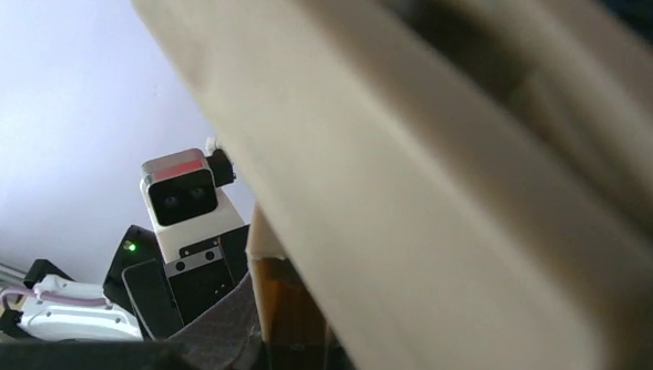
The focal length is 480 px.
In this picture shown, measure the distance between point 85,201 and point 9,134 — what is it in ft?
0.527

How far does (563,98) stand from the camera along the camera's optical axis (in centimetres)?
4.7

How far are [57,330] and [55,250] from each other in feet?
1.403

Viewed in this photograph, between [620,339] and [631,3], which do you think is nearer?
[620,339]

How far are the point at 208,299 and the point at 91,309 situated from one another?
0.245 metres

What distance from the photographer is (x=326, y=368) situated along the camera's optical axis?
9.2cm

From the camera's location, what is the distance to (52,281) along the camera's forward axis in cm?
51.6

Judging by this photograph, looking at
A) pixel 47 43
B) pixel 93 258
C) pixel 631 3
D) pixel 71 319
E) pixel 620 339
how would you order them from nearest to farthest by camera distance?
pixel 620 339
pixel 631 3
pixel 71 319
pixel 47 43
pixel 93 258

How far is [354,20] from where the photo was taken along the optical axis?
0.048 m

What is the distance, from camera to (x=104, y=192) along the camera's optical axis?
0.812 metres

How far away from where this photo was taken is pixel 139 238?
358 mm

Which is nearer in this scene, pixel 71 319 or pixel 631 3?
pixel 631 3

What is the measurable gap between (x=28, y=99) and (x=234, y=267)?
0.630 meters

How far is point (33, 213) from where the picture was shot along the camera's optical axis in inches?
32.51

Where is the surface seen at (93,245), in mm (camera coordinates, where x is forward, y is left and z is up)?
(855, 427, -111)

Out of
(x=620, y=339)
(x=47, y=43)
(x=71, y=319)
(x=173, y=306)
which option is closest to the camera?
(x=620, y=339)

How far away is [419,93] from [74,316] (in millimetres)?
534

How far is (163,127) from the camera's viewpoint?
767 mm

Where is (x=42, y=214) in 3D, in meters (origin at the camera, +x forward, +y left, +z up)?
(0.828, 0.507, -0.052)

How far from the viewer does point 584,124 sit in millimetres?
46

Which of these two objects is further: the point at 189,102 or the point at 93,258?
the point at 93,258

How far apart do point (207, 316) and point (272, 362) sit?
0.015 metres

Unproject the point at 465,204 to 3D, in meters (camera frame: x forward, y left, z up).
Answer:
(0.041, -0.012, -0.002)
